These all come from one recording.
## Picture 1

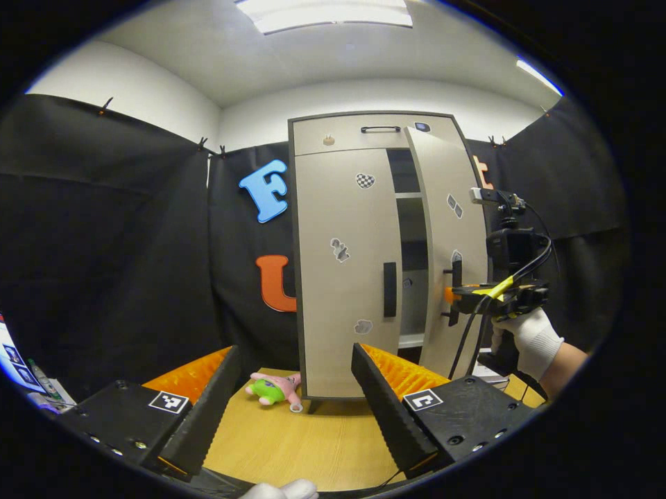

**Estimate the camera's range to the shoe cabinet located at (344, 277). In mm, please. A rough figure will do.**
Roughly 533 mm.

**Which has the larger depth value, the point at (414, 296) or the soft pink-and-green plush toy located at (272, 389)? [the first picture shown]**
The point at (414, 296).

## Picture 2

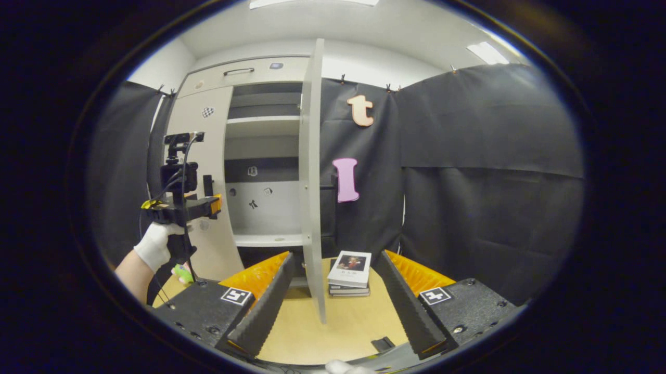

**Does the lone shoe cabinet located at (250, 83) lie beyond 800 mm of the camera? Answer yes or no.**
No.

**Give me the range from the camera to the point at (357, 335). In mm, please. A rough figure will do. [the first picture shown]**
Roughly 530 mm.

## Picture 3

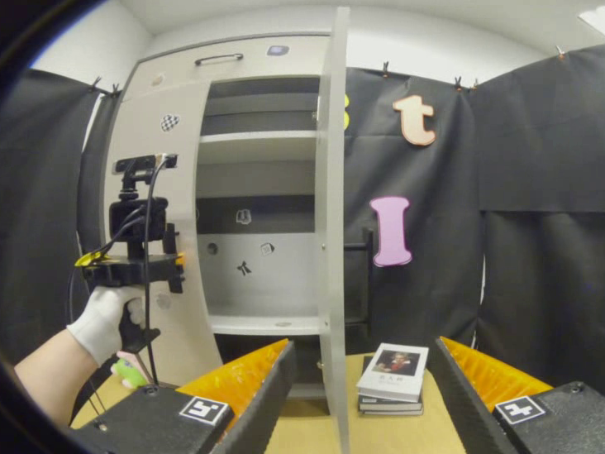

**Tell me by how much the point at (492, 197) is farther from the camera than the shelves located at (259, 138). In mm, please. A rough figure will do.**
Roughly 431 mm.

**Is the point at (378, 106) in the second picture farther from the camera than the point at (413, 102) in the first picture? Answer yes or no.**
No.

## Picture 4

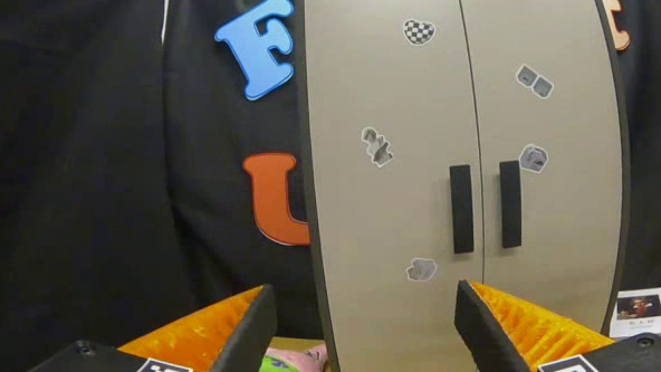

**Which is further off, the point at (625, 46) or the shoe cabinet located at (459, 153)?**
The point at (625, 46).

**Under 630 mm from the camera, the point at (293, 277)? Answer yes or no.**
No.

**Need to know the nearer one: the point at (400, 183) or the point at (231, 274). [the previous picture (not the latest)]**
The point at (231, 274).

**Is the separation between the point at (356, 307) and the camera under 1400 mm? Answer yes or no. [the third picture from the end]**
Yes.

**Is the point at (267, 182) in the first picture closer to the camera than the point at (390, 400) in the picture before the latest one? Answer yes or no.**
No.

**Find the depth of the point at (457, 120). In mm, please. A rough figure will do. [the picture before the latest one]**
Roughly 1021 mm.

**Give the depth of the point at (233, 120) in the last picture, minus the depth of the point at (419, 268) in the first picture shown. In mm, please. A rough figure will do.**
236 mm.

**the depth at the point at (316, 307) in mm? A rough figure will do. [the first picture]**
Roughly 536 mm.

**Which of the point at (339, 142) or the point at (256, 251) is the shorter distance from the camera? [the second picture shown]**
The point at (256, 251).

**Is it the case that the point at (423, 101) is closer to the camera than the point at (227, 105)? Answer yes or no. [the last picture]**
Yes.

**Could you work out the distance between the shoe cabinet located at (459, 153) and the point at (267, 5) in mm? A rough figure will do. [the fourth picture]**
Roughly 834 mm.

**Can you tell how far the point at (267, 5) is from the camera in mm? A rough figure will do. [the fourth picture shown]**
Roughly 953 mm.

